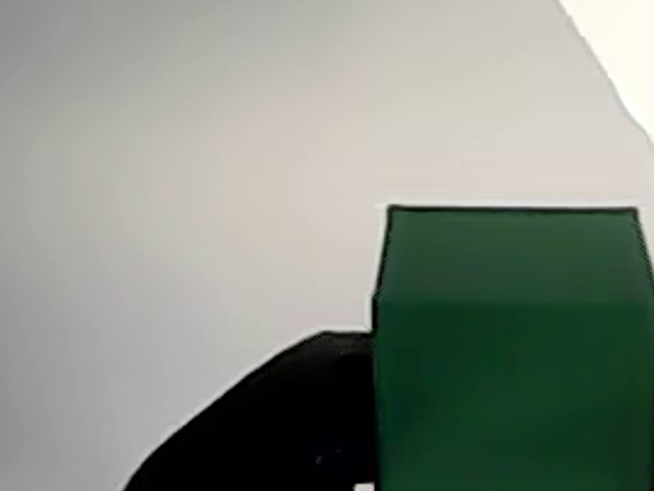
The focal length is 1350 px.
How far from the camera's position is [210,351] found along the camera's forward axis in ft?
0.665

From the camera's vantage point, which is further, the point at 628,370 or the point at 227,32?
the point at 227,32

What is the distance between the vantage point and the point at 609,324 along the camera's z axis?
103mm

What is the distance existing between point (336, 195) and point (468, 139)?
0.067ft

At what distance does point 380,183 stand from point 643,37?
43 millimetres

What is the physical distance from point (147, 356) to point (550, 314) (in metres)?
0.110

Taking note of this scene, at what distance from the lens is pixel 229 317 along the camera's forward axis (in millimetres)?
200

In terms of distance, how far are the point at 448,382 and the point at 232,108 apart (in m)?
0.092

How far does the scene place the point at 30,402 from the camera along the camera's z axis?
0.206 m

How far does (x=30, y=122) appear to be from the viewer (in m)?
0.191

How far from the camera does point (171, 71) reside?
18.8 cm

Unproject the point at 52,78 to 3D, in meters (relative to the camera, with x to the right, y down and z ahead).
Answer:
(-0.040, -0.023, 0.188)

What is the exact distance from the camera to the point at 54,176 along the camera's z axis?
0.635ft

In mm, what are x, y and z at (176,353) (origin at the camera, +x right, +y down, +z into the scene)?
(-23, 17, 203)

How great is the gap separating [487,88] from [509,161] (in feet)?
0.037

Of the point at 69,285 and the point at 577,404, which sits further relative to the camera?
the point at 69,285

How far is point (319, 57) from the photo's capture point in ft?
0.611

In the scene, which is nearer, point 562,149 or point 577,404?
point 577,404

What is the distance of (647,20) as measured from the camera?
0.608 ft

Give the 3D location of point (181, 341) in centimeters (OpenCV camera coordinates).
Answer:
(-2.2, 1.5, 20.2)

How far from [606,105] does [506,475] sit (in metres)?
0.096
